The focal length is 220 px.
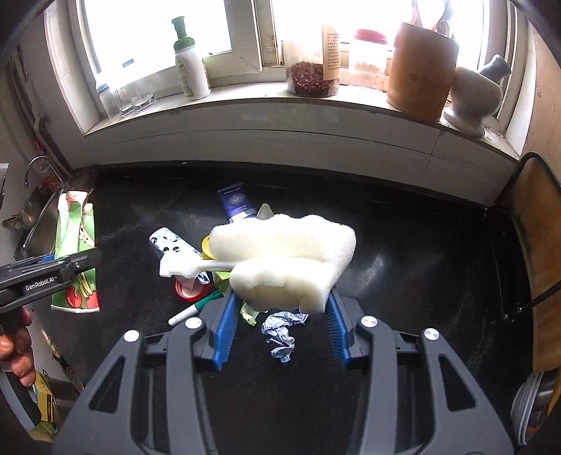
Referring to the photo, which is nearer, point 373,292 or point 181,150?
point 373,292

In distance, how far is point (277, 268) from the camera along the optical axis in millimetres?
99

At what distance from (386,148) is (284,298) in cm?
30.4

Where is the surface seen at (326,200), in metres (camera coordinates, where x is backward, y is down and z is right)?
(-0.382, -0.052, 0.080)

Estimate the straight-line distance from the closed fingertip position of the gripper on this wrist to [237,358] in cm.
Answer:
18.2

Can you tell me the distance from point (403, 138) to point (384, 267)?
0.202m

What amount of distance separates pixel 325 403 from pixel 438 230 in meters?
0.343

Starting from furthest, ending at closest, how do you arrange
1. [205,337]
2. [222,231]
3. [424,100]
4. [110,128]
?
[110,128] → [424,100] → [222,231] → [205,337]

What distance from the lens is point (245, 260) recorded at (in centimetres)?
10.8

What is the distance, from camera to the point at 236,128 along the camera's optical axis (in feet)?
1.117

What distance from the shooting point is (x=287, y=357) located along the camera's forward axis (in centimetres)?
22.2

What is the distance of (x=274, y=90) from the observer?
29.9 centimetres

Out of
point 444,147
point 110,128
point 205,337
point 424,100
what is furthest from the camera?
point 110,128

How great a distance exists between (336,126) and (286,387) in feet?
1.216

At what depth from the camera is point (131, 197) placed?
0.446m

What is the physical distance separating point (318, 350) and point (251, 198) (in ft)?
0.930

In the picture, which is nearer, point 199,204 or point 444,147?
point 444,147

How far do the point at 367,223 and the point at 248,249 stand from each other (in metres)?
0.289

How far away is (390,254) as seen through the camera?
0.309 metres

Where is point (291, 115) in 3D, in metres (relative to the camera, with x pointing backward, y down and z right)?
(-0.298, -0.175, 0.015)

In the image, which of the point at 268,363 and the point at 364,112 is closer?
the point at 268,363

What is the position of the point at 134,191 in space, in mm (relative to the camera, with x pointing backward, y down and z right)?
(-457, -97, -383)

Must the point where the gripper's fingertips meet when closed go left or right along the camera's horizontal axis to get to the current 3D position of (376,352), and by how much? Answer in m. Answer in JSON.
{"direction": "right", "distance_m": 0.030}

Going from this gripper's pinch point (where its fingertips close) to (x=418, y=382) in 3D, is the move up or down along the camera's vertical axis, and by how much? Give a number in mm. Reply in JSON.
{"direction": "down", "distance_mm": 17}

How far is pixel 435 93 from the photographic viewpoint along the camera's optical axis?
19.1cm

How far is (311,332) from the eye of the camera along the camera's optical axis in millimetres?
254

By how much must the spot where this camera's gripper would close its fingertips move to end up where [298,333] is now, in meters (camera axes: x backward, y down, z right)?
(-0.126, 0.099, 0.020)
